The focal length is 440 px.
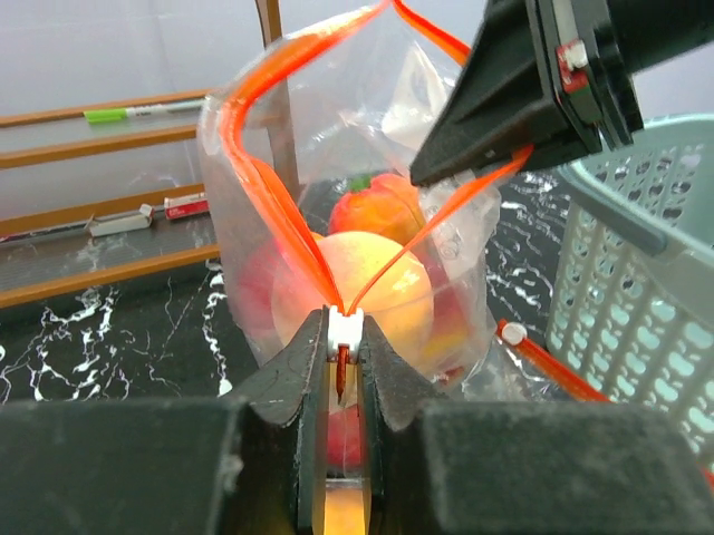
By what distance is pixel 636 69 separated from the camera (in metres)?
0.177

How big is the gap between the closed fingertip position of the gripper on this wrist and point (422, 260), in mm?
55

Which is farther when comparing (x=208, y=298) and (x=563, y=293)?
(x=208, y=298)

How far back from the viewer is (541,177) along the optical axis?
0.651 metres

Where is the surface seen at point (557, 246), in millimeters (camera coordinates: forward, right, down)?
(508, 243, -28)

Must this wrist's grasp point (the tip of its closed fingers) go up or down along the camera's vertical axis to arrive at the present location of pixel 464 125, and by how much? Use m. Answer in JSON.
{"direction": "up", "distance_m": 0.087}

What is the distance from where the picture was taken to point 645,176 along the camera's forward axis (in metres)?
0.342

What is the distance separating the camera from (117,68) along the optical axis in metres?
0.535

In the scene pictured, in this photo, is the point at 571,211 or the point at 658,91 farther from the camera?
the point at 658,91

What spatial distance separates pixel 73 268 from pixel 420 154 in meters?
0.459

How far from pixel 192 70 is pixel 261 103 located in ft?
1.449

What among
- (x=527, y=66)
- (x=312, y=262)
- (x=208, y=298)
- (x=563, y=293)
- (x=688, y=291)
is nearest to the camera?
(x=312, y=262)

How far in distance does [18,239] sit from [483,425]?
689mm

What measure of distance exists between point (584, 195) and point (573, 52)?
0.123m

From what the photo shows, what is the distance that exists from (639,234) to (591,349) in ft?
0.361

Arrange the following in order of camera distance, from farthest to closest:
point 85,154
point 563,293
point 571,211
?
point 85,154 > point 563,293 > point 571,211

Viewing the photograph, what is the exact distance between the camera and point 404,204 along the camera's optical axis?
0.230 metres

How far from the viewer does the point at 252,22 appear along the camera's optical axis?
0.558 meters

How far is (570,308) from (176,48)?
0.538 metres

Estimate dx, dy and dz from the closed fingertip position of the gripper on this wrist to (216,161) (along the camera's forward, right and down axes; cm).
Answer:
(1.4, -4.8, -6.0)

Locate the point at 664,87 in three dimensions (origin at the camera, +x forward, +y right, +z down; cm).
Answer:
(73.7, 53.8, -31.3)

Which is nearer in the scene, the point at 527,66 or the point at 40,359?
the point at 527,66

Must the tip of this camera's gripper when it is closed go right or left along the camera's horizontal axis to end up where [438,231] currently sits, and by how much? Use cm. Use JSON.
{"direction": "right", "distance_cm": 4.1}

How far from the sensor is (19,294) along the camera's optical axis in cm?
43.3

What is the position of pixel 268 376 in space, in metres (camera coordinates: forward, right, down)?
(0.094, -0.017, 0.023)

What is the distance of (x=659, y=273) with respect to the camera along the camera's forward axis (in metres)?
0.230

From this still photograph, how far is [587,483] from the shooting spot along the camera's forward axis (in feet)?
0.098
